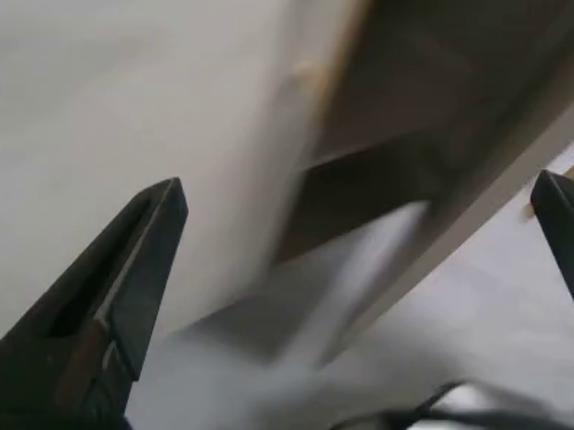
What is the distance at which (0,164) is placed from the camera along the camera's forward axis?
0.748 feet

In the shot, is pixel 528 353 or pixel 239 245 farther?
pixel 528 353

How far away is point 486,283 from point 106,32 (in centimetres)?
94.9

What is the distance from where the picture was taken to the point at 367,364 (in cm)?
82.9

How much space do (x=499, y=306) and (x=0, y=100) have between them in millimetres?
966

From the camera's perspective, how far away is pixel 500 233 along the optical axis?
3.474 ft

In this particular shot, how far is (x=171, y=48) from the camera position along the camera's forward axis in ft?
0.725

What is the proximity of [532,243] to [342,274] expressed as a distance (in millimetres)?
505

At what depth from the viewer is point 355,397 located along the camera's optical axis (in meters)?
0.795

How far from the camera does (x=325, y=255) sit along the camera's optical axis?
919mm

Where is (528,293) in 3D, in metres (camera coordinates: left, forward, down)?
(-0.530, 0.996, 0.172)

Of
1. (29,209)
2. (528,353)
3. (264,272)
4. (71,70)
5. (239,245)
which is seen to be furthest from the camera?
(528,353)

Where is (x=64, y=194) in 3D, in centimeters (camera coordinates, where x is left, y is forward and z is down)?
(12.3, 27.5, -1.1)

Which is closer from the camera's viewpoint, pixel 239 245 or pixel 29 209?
pixel 29 209

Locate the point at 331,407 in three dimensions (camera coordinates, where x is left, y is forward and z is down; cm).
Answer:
(-7.4, 77.8, 31.8)

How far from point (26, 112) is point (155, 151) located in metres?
0.085

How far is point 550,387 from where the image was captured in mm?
890

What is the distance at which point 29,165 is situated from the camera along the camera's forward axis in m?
0.239

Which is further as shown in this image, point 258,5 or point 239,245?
point 239,245

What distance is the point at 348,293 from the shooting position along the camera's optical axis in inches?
35.06

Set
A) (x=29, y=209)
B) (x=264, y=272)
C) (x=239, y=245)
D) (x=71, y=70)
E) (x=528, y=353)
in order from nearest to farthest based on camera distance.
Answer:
(x=71, y=70) → (x=29, y=209) → (x=239, y=245) → (x=264, y=272) → (x=528, y=353)

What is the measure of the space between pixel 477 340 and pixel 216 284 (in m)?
0.562

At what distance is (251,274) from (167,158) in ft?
1.303
